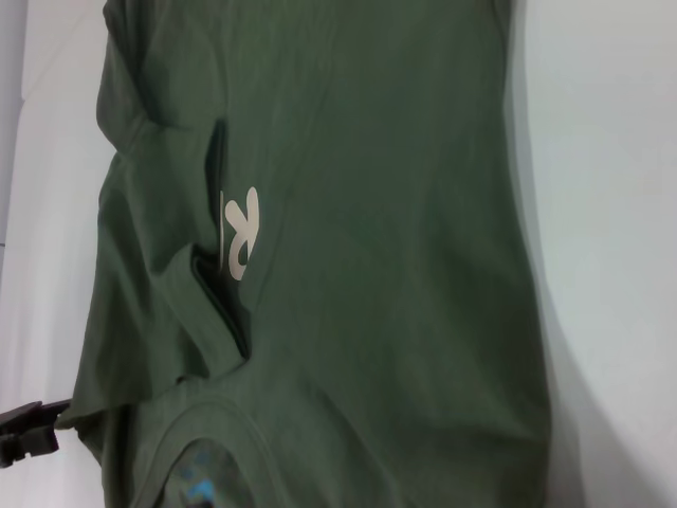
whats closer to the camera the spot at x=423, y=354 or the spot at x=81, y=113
The spot at x=423, y=354

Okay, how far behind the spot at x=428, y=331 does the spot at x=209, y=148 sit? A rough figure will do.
Approx. 14cm

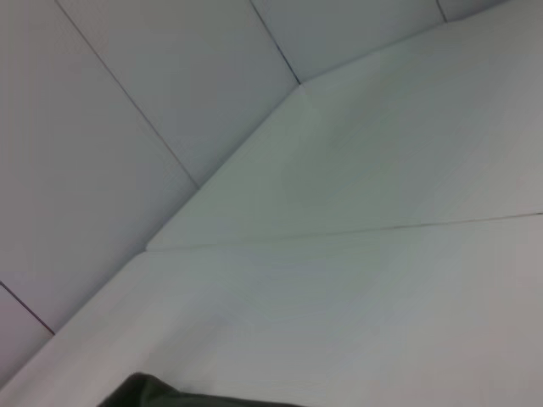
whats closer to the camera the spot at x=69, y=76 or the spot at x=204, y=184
The spot at x=69, y=76

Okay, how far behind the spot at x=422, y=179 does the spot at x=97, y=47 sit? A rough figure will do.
Approx. 37cm

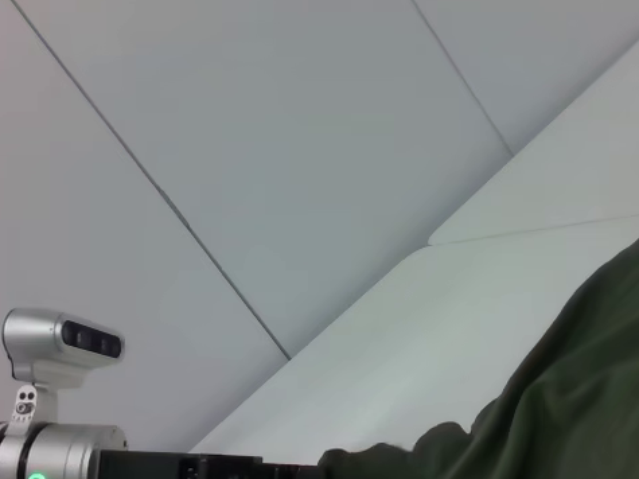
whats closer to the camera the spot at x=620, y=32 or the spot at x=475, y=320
The spot at x=475, y=320

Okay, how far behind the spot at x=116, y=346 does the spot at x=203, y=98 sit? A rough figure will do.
Approx. 34cm

